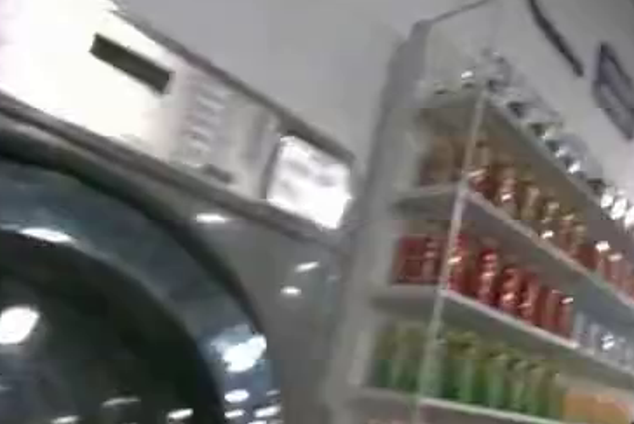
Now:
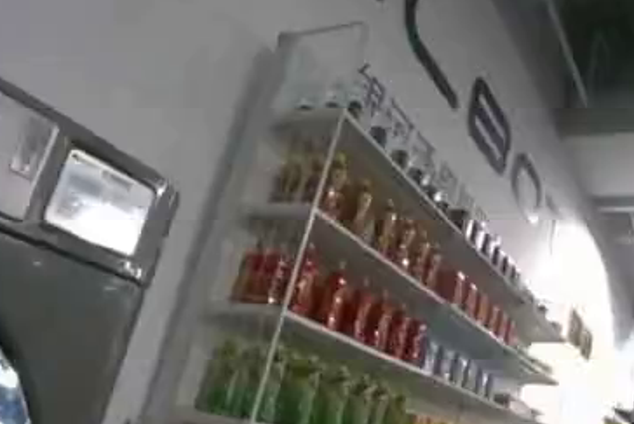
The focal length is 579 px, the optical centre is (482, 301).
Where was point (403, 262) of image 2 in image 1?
[546, 236]
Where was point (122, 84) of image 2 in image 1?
[285, 90]
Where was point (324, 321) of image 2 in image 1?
[478, 299]
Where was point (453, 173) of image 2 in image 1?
[584, 143]
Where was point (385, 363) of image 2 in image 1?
[535, 338]
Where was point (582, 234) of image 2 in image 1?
out of view
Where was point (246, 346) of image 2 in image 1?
[408, 325]
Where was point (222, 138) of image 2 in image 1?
[370, 131]
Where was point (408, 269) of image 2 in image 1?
[552, 243]
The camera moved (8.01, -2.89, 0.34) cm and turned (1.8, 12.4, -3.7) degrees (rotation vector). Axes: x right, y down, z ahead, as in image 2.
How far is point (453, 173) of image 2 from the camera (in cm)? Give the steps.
Match in image 1: (584, 143)
Lens distortion: small
Without the rotation = (584, 143) rotated by (-1.8, -12.4, 3.7) degrees = (467, 168)
Disparity in x = 467 - 453 = 14 px
Pixels from centre = 467 - 482 = -15 px
Depth = (focal length × move right - pixels from centre × move ahead) / disparity = (579 × 8.01 - (-15) × 0.34) / 14 = (4637.79 - (-5.1)) / 14 = 4642.89 / 14 = 331.6 cm
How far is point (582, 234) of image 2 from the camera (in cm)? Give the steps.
Match in image 1: out of view, so can't triangulate
Estimated depth ≈ 605.7 cm
